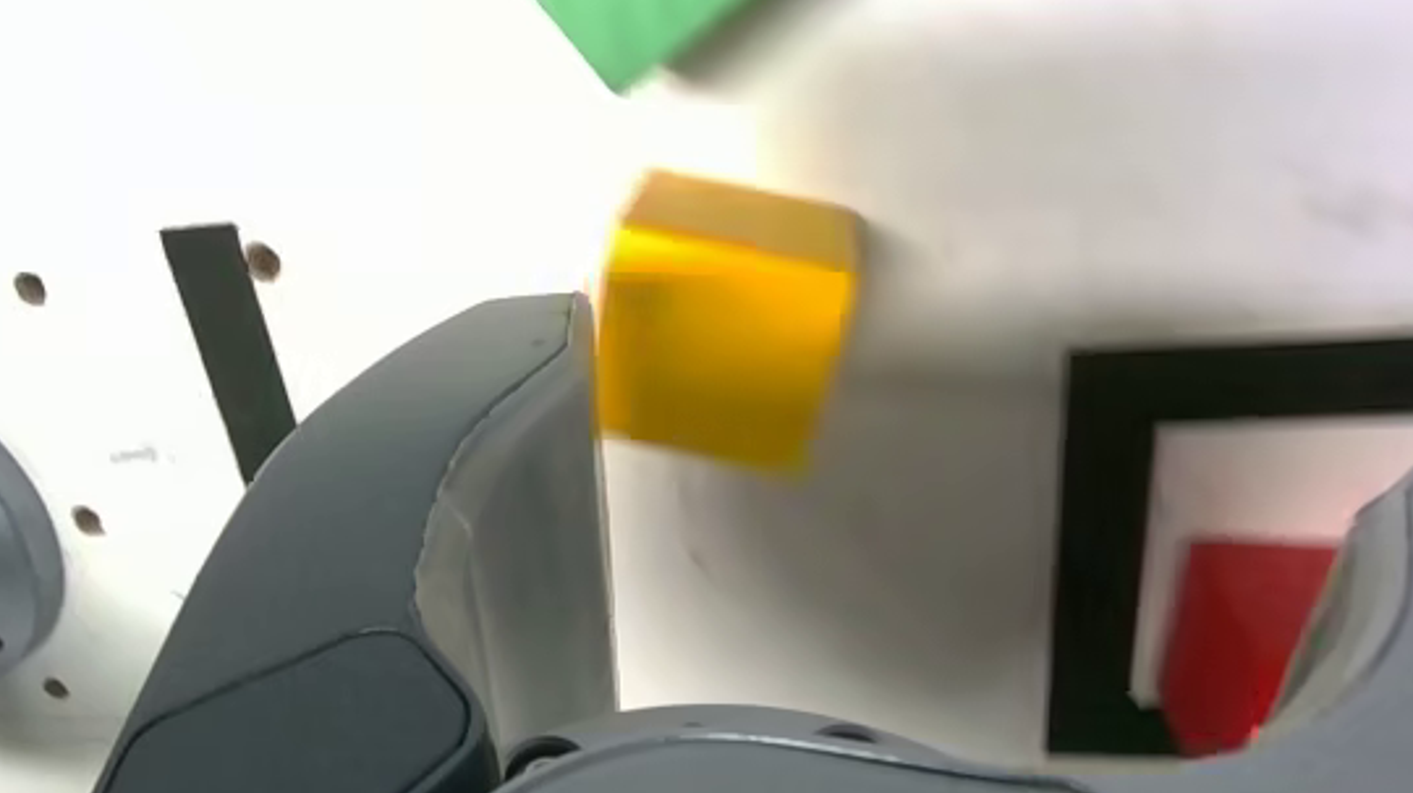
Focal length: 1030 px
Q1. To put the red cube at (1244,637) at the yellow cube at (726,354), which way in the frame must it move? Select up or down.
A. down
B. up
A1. B

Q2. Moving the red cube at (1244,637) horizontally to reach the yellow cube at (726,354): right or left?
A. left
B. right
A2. A

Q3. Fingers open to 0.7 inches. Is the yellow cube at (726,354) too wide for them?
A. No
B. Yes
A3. B

